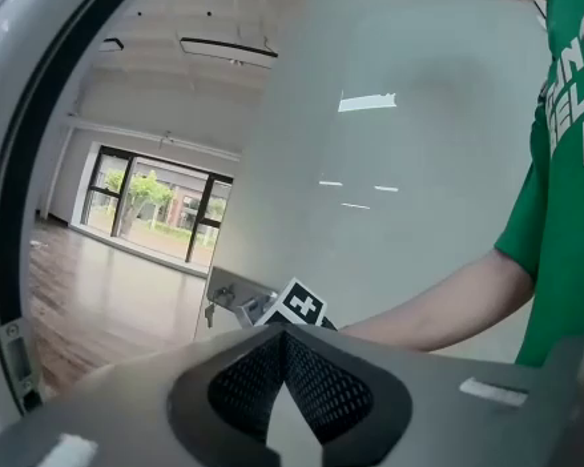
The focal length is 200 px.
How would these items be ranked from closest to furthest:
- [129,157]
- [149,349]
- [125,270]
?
[149,349]
[125,270]
[129,157]

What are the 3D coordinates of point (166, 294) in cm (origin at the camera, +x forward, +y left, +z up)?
(223.7, 157.6, -78.6)

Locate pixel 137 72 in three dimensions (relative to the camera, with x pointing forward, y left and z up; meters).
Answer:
(2.680, 3.048, 3.198)

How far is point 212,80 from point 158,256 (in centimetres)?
335.2

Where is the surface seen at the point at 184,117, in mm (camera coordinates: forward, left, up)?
(2942, 1877, 2026)

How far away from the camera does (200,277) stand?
3282 mm

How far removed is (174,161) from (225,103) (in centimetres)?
138.1

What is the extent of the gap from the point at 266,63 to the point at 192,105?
1.83 metres

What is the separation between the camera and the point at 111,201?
10.269ft

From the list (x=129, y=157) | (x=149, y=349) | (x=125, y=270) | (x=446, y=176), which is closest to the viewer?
(x=446, y=176)

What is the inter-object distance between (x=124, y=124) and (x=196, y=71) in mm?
1644

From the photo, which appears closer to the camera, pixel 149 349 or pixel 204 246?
pixel 149 349

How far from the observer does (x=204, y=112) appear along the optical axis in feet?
9.85

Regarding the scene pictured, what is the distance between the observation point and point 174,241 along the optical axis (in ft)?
11.12

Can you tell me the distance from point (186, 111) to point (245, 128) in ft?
3.70

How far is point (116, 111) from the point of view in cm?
266.8

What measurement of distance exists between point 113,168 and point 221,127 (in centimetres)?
246.3

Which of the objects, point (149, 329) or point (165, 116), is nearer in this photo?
point (149, 329)

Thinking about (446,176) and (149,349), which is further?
(149,349)

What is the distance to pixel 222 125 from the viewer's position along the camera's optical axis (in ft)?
10.08

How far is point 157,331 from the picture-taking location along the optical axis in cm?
150.8

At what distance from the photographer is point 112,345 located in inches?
42.70

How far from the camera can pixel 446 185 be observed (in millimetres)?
613
